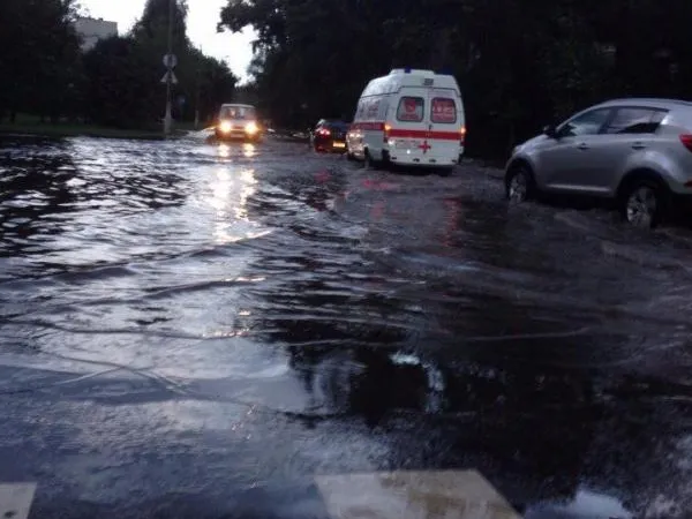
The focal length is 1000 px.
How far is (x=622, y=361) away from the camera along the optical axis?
21.2 feet

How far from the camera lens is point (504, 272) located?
9697mm

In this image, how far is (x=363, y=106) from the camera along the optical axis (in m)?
26.3

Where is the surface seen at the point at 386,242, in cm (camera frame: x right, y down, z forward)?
(47, -19, 1144)

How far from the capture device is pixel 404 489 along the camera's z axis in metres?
4.12

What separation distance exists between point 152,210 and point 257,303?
6609mm

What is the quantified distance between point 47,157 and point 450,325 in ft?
67.7

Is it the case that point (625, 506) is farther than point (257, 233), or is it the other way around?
point (257, 233)

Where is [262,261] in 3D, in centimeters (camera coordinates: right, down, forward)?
(-83, 2, 990)

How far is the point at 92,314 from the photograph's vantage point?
23.6 feet

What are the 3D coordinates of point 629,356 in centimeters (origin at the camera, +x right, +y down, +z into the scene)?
(184, 63, 660)

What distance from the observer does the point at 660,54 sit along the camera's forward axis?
96.6 ft

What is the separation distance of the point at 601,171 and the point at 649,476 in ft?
33.0

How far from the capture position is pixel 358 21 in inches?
1772

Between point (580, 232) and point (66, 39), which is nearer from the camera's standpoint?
point (580, 232)

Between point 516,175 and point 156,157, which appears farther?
point 156,157

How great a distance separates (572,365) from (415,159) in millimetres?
17225

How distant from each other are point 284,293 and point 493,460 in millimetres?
3952

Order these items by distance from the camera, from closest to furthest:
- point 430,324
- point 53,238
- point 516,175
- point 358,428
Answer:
point 358,428 < point 430,324 < point 53,238 < point 516,175

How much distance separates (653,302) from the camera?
8442 millimetres

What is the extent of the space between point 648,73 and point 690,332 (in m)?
23.5

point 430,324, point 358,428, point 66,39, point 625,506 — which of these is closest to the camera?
point 625,506

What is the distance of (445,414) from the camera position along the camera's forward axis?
5202mm
